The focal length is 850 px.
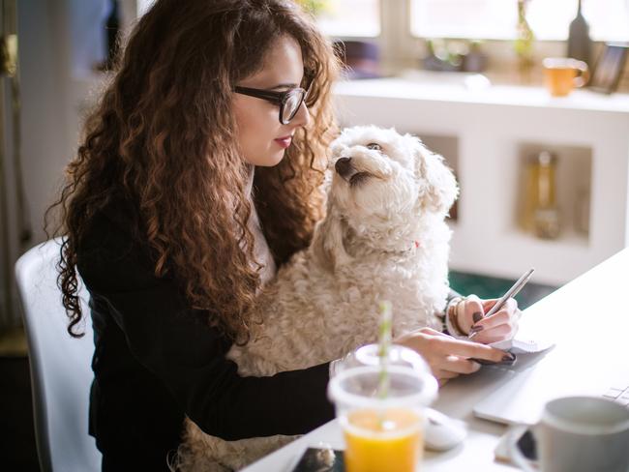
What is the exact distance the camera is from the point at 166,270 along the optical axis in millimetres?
1237

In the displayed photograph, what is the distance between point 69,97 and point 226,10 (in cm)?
241

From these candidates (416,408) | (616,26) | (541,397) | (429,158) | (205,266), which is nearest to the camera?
(416,408)

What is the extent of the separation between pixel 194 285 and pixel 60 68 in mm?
2479

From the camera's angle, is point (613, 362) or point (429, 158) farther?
point (429, 158)

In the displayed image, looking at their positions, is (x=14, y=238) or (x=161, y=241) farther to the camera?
(x=14, y=238)

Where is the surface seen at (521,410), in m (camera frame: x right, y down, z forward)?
(0.25, 0.21, 1.04)

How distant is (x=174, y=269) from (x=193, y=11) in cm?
39

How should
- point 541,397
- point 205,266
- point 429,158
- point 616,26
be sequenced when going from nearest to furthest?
1. point 541,397
2. point 205,266
3. point 429,158
4. point 616,26

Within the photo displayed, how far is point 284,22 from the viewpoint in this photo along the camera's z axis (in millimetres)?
1346

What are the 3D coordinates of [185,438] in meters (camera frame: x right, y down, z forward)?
(-0.21, 0.33, 1.40)

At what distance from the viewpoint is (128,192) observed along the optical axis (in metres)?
1.28

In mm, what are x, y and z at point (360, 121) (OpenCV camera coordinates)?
(164, -408, 3037)

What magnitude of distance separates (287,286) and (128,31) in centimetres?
49

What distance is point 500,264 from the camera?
2.96 meters

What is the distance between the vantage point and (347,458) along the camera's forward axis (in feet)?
2.61

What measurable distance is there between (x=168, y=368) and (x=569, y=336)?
0.60 m

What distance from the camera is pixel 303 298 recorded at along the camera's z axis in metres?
1.43

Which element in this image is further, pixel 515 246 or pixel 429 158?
pixel 515 246

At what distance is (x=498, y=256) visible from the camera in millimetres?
2955

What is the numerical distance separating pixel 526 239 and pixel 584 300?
149 cm

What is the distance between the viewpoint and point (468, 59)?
10.8 ft

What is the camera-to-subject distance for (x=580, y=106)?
262 centimetres
